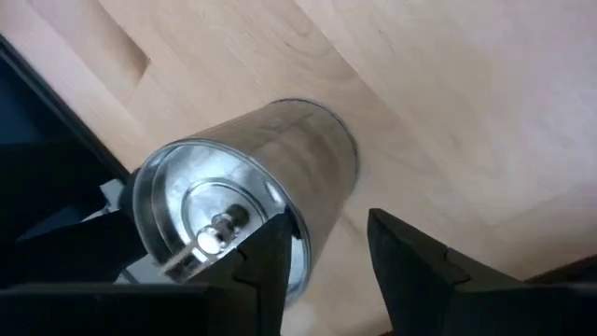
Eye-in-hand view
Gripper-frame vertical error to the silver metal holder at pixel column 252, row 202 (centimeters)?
up 0.5 cm

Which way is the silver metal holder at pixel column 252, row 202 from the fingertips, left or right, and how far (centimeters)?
left 2.8 cm

